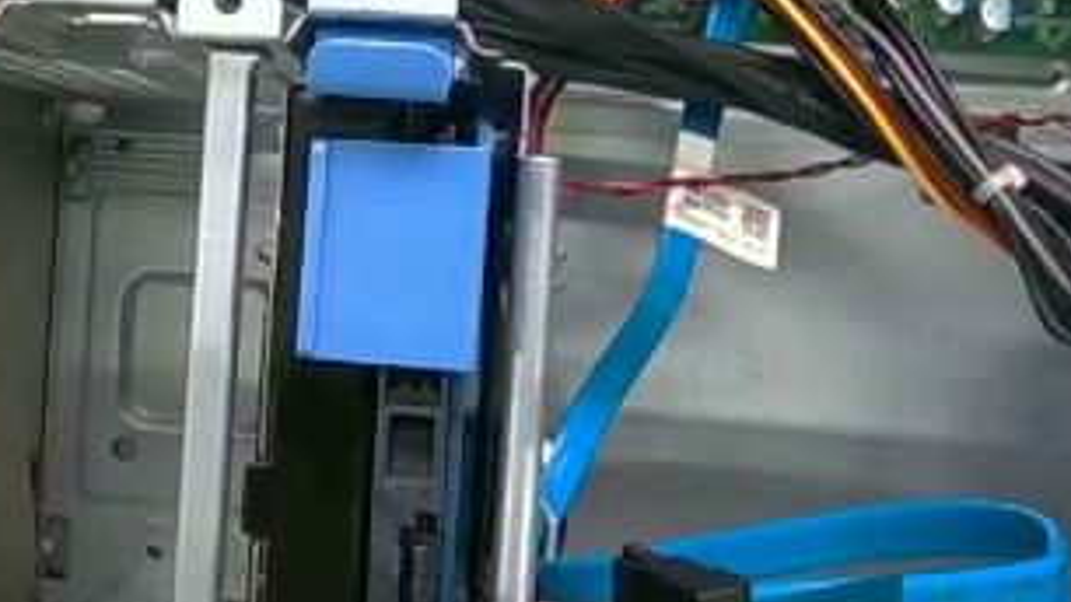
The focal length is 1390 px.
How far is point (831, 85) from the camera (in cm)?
25.3
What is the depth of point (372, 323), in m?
0.164
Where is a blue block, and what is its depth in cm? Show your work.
Position in the image: (393, 215)
Endpoints: (386, 367), (404, 144)
Span in the image = sqrt((404 - 386)^2 + (367 - 144)^2) = 224 px
Actual span: about 2.6 cm
Depth = focal length * actual span / span in the image = 1390 * 2.6 / 224 = 16.1 cm
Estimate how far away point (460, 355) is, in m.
0.163
